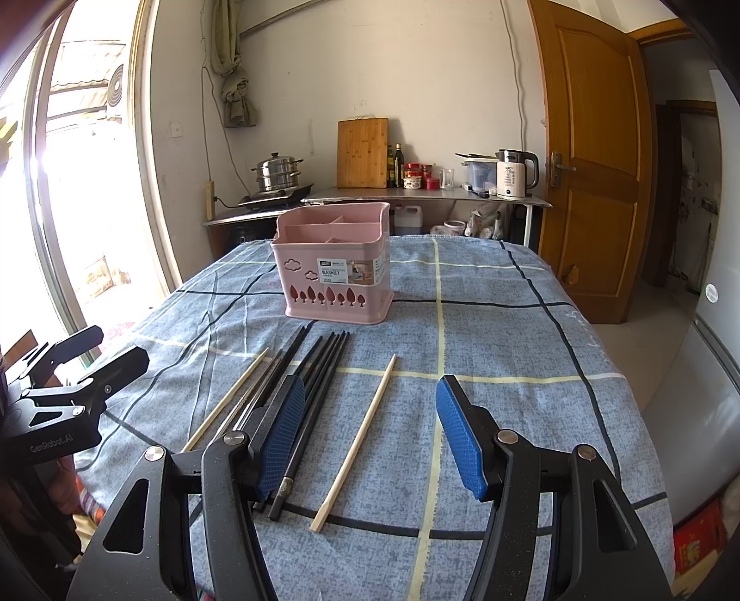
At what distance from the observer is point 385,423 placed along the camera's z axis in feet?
0.76

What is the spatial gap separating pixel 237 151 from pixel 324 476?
6.577 ft

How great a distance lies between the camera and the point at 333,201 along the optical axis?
1.29 m

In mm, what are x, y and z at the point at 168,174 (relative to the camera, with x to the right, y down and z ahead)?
(-1040, -707, 1082)

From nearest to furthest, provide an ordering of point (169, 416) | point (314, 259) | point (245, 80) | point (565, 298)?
1. point (169, 416)
2. point (314, 259)
3. point (565, 298)
4. point (245, 80)

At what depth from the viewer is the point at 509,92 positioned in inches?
45.27

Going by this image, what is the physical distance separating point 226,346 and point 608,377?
1.534ft

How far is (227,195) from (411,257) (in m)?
1.52

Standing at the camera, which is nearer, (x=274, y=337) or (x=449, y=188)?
(x=274, y=337)

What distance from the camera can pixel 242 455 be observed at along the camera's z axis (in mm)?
68

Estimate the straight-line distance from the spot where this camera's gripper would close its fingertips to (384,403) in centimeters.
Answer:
13.2

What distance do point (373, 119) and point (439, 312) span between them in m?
1.51

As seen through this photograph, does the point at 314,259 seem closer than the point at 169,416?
No

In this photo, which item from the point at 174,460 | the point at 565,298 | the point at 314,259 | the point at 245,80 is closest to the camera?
the point at 174,460

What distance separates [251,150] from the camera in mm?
1611

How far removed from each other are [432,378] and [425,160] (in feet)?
5.17

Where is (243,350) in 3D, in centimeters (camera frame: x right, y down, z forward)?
(-15.8, 5.1, 33.6)

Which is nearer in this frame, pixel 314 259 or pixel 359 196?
pixel 314 259

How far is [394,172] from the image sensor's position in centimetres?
152.3

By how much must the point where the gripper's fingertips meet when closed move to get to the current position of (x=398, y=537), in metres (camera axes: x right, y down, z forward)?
(0.019, 0.114, 0.014)

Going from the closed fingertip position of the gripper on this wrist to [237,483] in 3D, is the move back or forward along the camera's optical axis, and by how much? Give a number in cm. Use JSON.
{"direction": "back", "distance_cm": 7.2}

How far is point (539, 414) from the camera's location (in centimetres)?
21.6

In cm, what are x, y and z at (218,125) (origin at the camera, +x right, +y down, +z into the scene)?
(-93.0, -114.7, 131.2)

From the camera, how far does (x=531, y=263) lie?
51.8cm

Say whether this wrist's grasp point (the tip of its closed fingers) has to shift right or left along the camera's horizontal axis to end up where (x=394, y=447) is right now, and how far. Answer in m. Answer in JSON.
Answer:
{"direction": "right", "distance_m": 0.020}

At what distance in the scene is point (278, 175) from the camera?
1.38 m

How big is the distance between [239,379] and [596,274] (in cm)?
179.5
